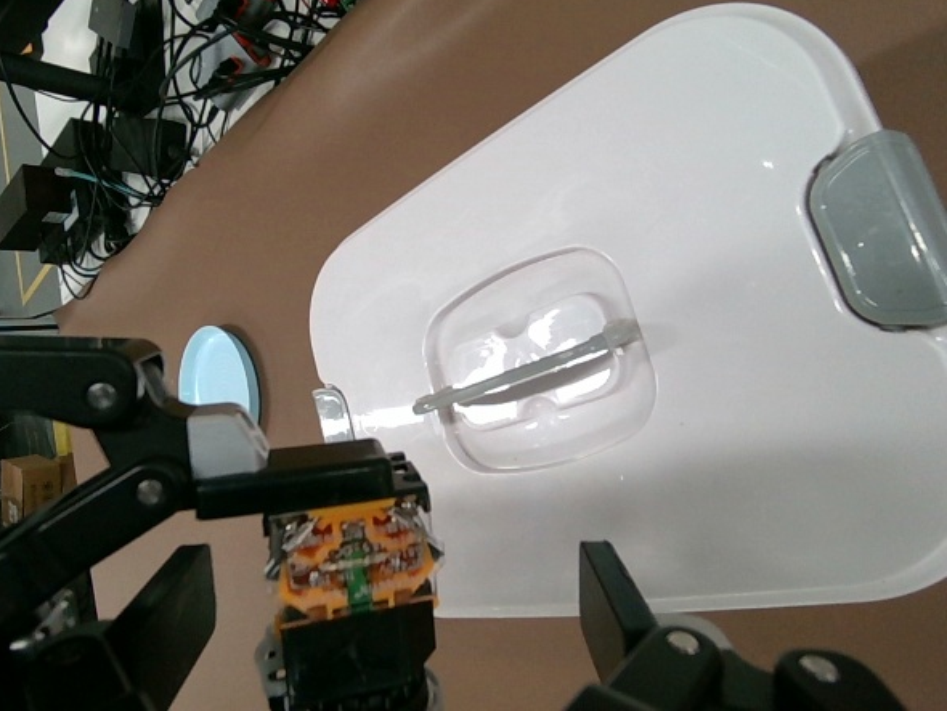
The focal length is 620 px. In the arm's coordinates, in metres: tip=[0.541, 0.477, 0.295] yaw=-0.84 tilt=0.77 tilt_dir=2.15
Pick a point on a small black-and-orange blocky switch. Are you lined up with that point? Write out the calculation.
Small black-and-orange blocky switch: pixel (355, 557)
Going straight down, the gripper lands at: (640, 461)
Offset right in the image ≈ 0.023 m (measured parallel to the ground, though from here the point appears left of the landing spot)
Offset up in the image ≈ 0.014 m (measured parallel to the ground, though from here the point appears below the landing spot)
Image right, in the arm's axes = (cos(yaw), sin(yaw)) = (cos(-0.84), sin(-0.84)) = (0.667, -0.745)
Image up, in the arm's axes = (-sin(yaw), cos(yaw)) = (0.745, 0.667)
Move = offset right × image right + offset up × image up = 0.023 × (0.667, -0.745) + 0.014 × (0.745, 0.667) = (0.026, -0.008) m
New position = tip + move = (0.541, 0.477) + (0.026, -0.008) = (0.567, 0.469) m
Length of the move = √(0.026² + (-0.008)²) = 0.027 m
Lined up (within 0.02 m)? 0.027 ≥ 0.02, so no
